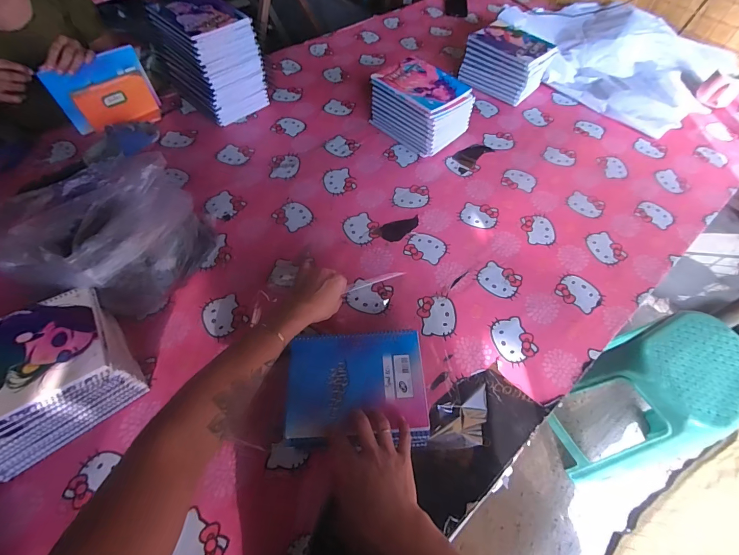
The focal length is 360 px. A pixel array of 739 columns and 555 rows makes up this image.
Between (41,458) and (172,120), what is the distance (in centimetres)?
80.7

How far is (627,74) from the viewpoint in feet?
3.725

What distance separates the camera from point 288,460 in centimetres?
53.3

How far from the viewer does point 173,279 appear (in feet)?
2.188

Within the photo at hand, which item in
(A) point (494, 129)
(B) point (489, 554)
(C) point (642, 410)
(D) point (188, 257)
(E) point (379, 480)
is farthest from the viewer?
(C) point (642, 410)

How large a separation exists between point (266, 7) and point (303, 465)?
2613mm

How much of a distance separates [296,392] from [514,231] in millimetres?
561

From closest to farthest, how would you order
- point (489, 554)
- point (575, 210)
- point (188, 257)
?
point (188, 257), point (575, 210), point (489, 554)

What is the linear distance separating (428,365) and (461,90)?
0.653 meters

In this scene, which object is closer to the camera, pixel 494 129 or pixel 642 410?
pixel 494 129

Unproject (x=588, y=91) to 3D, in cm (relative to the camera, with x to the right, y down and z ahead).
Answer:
(65.7, -55.5, 103.9)

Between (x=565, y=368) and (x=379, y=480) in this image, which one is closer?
(x=379, y=480)

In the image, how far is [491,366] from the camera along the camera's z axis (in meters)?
0.611

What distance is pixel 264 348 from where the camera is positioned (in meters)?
0.455

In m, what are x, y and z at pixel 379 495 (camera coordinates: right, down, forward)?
(0.012, 0.250, 0.414)

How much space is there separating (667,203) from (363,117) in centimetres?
79.9

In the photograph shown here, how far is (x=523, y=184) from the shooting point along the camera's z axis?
858mm

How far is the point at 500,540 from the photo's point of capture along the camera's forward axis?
4.053 feet

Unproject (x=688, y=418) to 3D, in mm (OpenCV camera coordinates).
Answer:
(785, 347, 856)

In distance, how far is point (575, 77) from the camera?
1095 millimetres

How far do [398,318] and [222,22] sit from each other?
80.3 centimetres

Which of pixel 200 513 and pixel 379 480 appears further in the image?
pixel 200 513

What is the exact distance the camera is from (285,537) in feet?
1.598
